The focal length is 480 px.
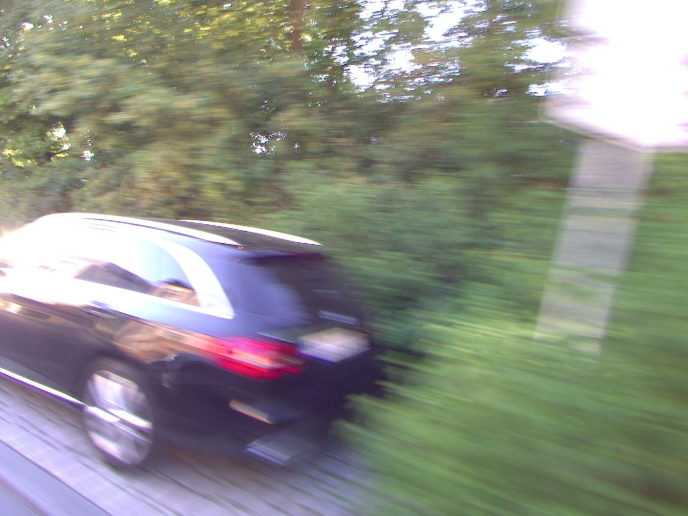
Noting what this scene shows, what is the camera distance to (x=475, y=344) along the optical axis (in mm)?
3208

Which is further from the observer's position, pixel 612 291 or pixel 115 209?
pixel 115 209

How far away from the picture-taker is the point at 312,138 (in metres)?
6.35

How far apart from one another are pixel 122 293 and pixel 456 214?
2.56 metres

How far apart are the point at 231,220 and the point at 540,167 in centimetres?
352

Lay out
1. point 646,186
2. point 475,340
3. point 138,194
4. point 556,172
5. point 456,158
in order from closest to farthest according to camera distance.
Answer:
point 475,340 → point 646,186 → point 556,172 → point 456,158 → point 138,194

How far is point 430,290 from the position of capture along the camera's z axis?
3.82 metres

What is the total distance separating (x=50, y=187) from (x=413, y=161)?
8.89 metres

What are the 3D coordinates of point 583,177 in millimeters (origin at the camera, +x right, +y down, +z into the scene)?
(2019, -652, 4085)

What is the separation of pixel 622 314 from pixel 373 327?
6.54 feet

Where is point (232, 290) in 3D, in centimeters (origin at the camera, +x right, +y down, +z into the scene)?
(-61, 18, 264)

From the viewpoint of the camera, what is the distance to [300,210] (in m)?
5.99

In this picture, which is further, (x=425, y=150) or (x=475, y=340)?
(x=425, y=150)

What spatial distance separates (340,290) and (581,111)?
204 centimetres

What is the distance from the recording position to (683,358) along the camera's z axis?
160cm

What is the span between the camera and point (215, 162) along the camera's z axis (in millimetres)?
5468

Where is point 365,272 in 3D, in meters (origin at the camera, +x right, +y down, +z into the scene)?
(0.16, 0.11, 3.73)

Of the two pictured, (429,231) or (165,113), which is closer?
(429,231)

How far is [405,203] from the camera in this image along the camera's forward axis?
5260 mm

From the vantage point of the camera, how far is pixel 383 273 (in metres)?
3.79

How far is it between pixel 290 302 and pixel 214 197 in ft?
9.15

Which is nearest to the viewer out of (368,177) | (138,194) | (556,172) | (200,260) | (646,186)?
(200,260)

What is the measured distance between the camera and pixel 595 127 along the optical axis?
187 centimetres
